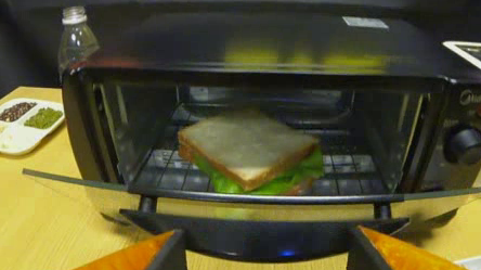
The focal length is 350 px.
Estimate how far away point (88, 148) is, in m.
0.25
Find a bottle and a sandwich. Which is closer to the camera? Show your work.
Bottle: at (77, 37), depth ≈ 36.5 cm
Sandwich: at (256, 156), depth ≈ 30.1 cm
Compare the depths: 30.1 < 36.5
Answer: sandwich
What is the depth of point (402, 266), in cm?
10.5
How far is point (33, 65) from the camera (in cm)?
62.9
